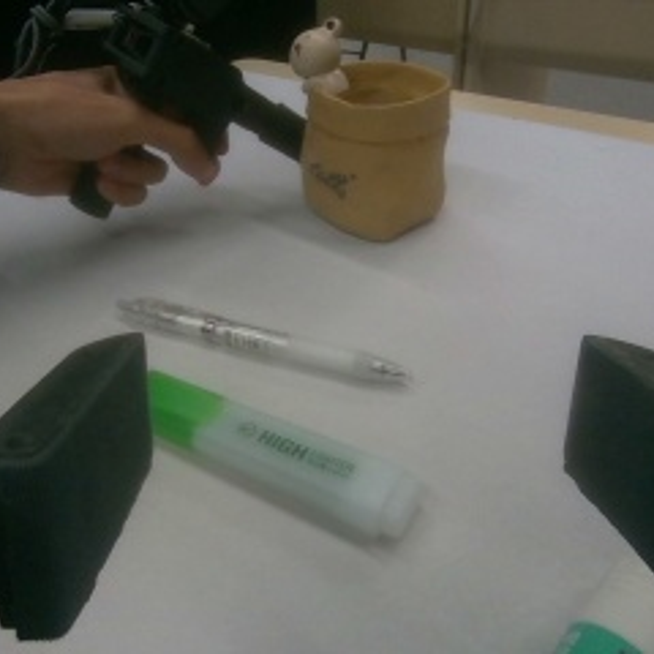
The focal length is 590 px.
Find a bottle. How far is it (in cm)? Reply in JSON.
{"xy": [630, 619], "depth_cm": 14.1}
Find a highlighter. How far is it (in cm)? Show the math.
Pixel: (336, 480)
Endpoints: (260, 486), (291, 425)
Size in the image = √((291 − 260)² + (486 − 425)²) = 68 px
Actual size ≈ 2.4 cm
Distance = focal length × actual size / size in the image = 590 × 2.4 / 68 = 20.8 cm
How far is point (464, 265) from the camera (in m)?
0.31
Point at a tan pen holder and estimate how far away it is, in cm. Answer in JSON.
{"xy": [374, 126], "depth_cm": 28.7}
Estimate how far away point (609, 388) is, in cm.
8.7
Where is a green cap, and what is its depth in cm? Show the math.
Pixel: (186, 407)
Endpoints: (166, 437), (189, 381)
Size in the image = √((189 − 166)² + (437 − 381)²) = 61 px
Actual size ≈ 2.3 cm
Distance = focal length × actual size / size in the image = 590 × 2.3 / 61 = 22.2 cm
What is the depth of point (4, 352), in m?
0.28
